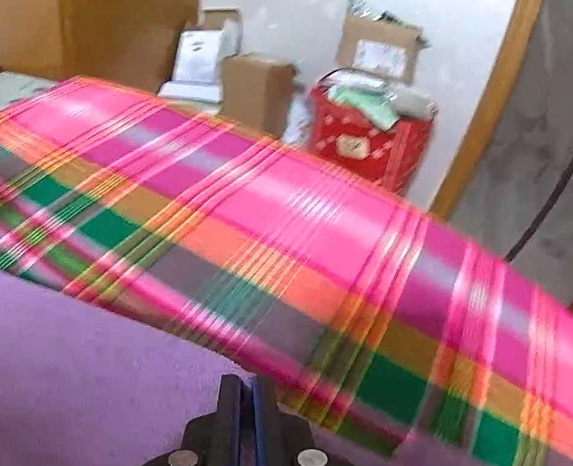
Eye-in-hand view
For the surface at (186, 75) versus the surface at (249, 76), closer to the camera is the surface at (249, 76).
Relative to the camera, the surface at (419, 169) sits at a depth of 114.2 cm.
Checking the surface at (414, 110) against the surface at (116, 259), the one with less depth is the surface at (116, 259).
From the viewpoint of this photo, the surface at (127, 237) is 23.2 cm away.
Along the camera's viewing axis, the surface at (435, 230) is 29.6 cm out.
